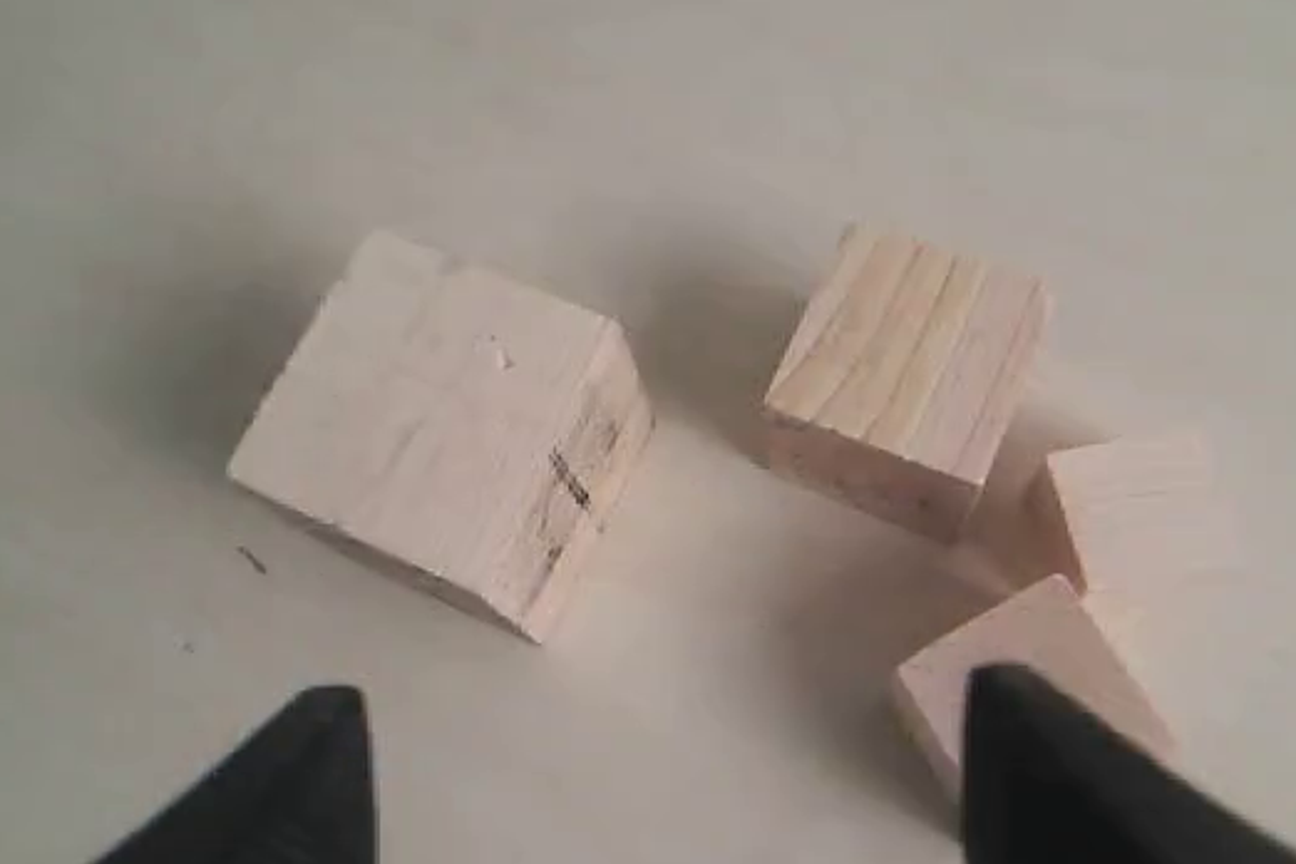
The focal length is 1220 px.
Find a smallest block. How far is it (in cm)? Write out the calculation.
Pixel: (1133, 522)
Opposite edges: (1047, 542), (1214, 496)
Apparent size = √((1214 − 1047)² + (542 − 496)²) = 173 px
Actual size ≈ 4.4 cm
Depth = focal length × actual size ÷ apparent size = 1220 × 4.4 ÷ 173 = 31.0 cm
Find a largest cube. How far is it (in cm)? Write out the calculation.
Pixel: (455, 418)
Opposite edges: (383, 558), (523, 286)
Apparent size = √((523 − 383)² + (558 − 286)²) = 306 px
Actual size ≈ 8.3 cm
Depth = focal length × actual size ÷ apparent size = 1220 × 8.3 ÷ 306 = 33.1 cm
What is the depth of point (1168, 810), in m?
0.09
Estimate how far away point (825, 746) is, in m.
0.35
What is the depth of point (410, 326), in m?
0.33
